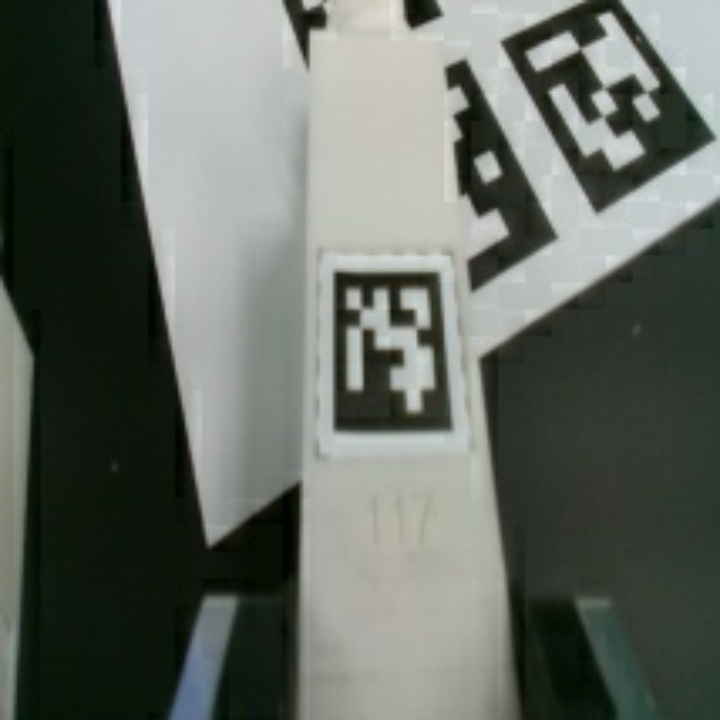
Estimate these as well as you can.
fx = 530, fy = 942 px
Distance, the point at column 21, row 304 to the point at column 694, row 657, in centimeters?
15.6 centimeters

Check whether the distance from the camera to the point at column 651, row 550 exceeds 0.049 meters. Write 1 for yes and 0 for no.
1

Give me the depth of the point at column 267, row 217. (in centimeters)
Around 14.3 centimeters.

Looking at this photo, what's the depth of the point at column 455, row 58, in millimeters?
Depth: 169 millimeters.

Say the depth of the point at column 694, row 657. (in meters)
Estimated at 0.105 meters.

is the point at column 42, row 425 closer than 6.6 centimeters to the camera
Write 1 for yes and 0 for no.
0

